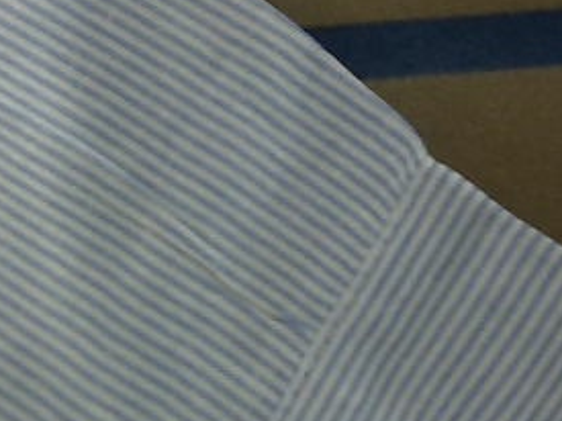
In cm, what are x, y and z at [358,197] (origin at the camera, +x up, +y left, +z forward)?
(0.2, -1.3, 16.1)

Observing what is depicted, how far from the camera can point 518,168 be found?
0.165 meters

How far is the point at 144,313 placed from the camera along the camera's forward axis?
163mm

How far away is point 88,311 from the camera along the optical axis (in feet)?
0.536

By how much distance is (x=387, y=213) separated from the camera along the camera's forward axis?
0.525 ft

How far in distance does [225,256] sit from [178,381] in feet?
0.074

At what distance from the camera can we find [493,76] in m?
0.165

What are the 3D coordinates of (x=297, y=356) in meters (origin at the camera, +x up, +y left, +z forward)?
(-0.024, -0.003, 0.160)

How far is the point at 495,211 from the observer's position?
0.158 meters

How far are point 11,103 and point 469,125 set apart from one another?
81 mm

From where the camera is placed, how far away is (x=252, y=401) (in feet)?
0.523

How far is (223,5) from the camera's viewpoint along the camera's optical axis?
0.166 meters

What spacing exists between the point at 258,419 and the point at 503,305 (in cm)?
4.5

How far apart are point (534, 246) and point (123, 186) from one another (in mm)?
71

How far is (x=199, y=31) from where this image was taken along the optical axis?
16.6 centimetres

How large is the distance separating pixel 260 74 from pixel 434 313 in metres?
0.050

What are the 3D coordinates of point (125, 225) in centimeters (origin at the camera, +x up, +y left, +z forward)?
(-0.3, 2.7, 16.5)

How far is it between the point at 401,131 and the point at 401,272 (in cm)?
2.4
